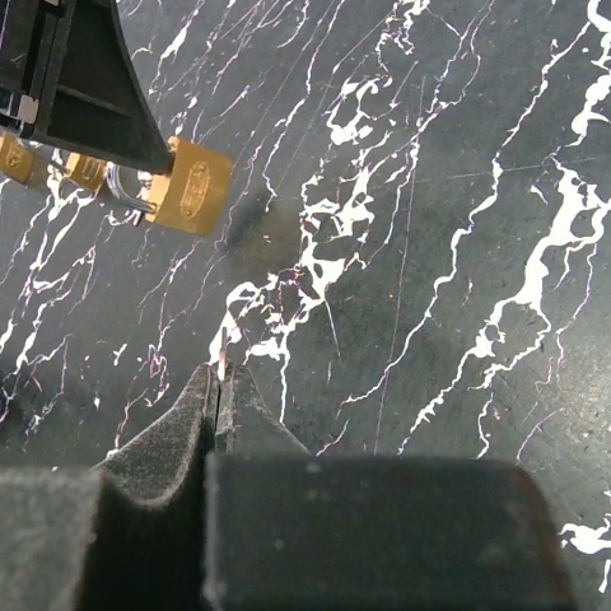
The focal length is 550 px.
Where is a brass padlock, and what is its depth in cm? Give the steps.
Pixel: (189, 191)
Opposite edges: (176, 228), (202, 148)
Size in pixels = √((202 − 176)² + (228 − 148)²) = 84 px
Physical size ≈ 4.7 cm
Depth = focal length × physical size / size in pixels = 550 × 4.7 / 84 = 30.8 cm
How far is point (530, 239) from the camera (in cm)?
23.9
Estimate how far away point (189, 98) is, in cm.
39.7
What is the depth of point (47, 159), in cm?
48.0
